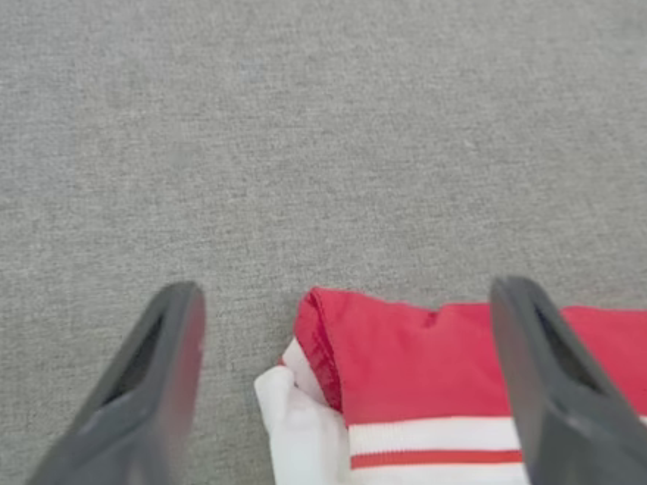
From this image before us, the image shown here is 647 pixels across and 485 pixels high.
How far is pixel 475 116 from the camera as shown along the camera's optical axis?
29.1 cm

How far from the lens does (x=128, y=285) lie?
0.789 feet

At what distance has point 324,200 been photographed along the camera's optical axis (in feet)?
0.864

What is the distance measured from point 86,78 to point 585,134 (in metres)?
0.205

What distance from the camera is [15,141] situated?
26.8cm

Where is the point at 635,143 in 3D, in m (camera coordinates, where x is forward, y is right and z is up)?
(0.291, 0.130, 0.041)

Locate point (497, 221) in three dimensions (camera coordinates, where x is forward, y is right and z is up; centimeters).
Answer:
(26.4, 6.5, 0.8)

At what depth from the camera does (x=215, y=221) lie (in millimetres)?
255

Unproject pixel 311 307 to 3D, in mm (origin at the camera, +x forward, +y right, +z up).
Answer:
(222, -3, -20)

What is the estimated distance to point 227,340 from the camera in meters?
0.233

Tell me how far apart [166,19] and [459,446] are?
217 millimetres

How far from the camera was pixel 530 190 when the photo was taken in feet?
0.895

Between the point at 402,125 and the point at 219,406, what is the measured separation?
0.428ft

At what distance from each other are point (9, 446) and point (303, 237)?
0.111 metres

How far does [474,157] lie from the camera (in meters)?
0.279

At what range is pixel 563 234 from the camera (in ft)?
0.866
